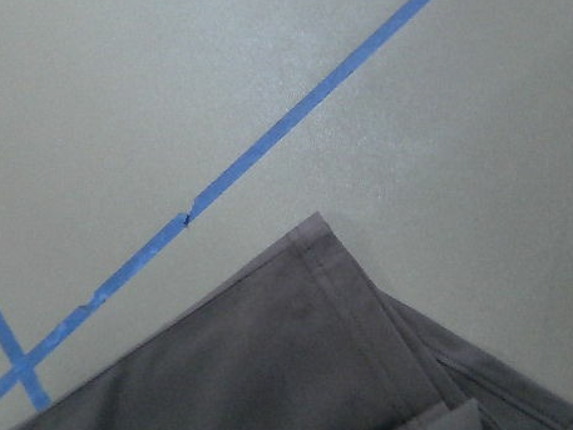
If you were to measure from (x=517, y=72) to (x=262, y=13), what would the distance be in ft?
0.54

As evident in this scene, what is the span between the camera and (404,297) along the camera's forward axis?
0.927ft

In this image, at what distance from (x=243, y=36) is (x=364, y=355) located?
219 mm

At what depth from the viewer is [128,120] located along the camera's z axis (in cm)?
37.7

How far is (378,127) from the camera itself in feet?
1.06

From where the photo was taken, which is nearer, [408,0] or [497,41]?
[497,41]

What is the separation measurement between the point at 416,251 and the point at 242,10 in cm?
20.3

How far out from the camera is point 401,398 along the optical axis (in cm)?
26.3

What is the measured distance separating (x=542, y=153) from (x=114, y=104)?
0.26 meters

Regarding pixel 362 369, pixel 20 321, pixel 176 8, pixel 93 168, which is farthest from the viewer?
pixel 176 8

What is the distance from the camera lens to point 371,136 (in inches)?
12.71

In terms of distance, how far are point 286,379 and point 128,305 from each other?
4.03 inches

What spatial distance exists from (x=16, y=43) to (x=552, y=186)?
382 mm

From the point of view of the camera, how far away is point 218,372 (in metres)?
0.29

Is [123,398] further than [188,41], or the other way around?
[188,41]

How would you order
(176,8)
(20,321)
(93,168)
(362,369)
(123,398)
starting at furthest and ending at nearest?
(176,8)
(93,168)
(20,321)
(123,398)
(362,369)

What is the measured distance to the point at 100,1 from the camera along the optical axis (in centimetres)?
42.9

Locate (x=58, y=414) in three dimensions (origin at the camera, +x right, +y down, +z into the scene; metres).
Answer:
(-0.123, 0.108, 0.311)

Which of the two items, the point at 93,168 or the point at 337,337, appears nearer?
the point at 337,337

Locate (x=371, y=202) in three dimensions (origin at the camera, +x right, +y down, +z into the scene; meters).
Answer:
(0.045, -0.007, 0.307)

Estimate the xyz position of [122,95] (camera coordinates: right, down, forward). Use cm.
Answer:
(-10.8, -7.8, 38.7)

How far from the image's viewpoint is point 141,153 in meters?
0.36

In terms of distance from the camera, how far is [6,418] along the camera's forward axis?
319 mm
